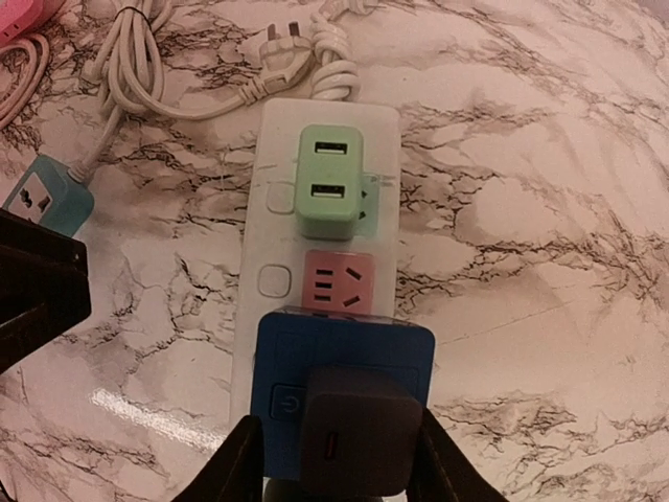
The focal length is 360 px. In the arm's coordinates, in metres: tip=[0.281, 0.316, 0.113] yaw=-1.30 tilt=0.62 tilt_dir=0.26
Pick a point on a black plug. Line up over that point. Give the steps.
Black plug: at (362, 439)
Where the gripper would land: (330, 430)
Error right in the picture ≈ 0.006 m
Error up in the picture ≈ 0.003 m
Picture right, in the arm's axes = (cos(yaw), sin(yaw)) = (cos(-1.30), sin(-1.30)) = (0.267, -0.964)
Picture up, in the arm's axes = (-sin(yaw), cos(yaw)) = (0.964, 0.267)
Move = error right × picture right + error up × picture up = 0.006 × (0.267, -0.964) + 0.003 × (0.964, 0.267) = (0.004, -0.005) m
New position = tip + move = (0.281, 0.316) + (0.004, -0.005) = (0.285, 0.311) m
Distance to move = √(0.004² + (-0.005)²) = 0.006 m
Lined up before the move (within 0.02 m)? 0.006 < 0.02, so yes
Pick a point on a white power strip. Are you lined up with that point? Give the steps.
White power strip: at (273, 156)
Where the gripper would land: (330, 430)
Error right in the picture ≈ -0.028 m
Error up in the picture ≈ 0.114 m
Picture right, in the arm's axes = (cos(yaw), sin(yaw)) = (cos(-1.30), sin(-1.30)) = (0.267, -0.964)
Picture up, in the arm's axes = (-sin(yaw), cos(yaw)) = (0.964, 0.267)
Move = error right × picture right + error up × picture up = -0.028 × (0.267, -0.964) + 0.114 × (0.964, 0.267) = (0.102, 0.057) m
New position = tip + move = (0.281, 0.316) + (0.102, 0.057) = (0.383, 0.373) m
Distance to move = √(0.102² + 0.057²) = 0.117 m
Lined up (within 0.02 m)? 0.117 ≥ 0.02, so no
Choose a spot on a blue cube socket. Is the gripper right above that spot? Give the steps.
Blue cube socket: at (345, 345)
Where the gripper would land: (330, 430)
Error right in the picture ≈ 0.005 m
Error up in the picture ≈ 0.023 m
Picture right, in the arm's axes = (cos(yaw), sin(yaw)) = (cos(-1.30), sin(-1.30)) = (0.267, -0.964)
Picture up, in the arm's axes = (-sin(yaw), cos(yaw)) = (0.964, 0.267)
Move = error right × picture right + error up × picture up = 0.005 × (0.267, -0.964) + 0.023 × (0.964, 0.267) = (0.024, 0.001) m
New position = tip + move = (0.281, 0.316) + (0.024, 0.001) = (0.305, 0.317) m
Distance to move = √(0.024² + 0.001²) = 0.024 m
Lined up (within 0.02 m)? 0.024 ≥ 0.02, so no
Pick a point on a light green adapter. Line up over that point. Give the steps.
Light green adapter: at (331, 183)
Where the gripper would land: (330, 430)
Error right in the picture ≈ 0.002 m
Error up in the picture ≈ 0.081 m
Picture right, in the arm's axes = (cos(yaw), sin(yaw)) = (cos(-1.30), sin(-1.30)) = (0.267, -0.964)
Picture up, in the arm's axes = (-sin(yaw), cos(yaw)) = (0.964, 0.267)
Move = error right × picture right + error up × picture up = 0.002 × (0.267, -0.964) + 0.081 × (0.964, 0.267) = (0.079, 0.020) m
New position = tip + move = (0.281, 0.316) + (0.079, 0.020) = (0.360, 0.336) m
Distance to move = √(0.079² + 0.020²) = 0.081 m
Lined up before the move (within 0.02 m)? 0.081 ≥ 0.02, so no
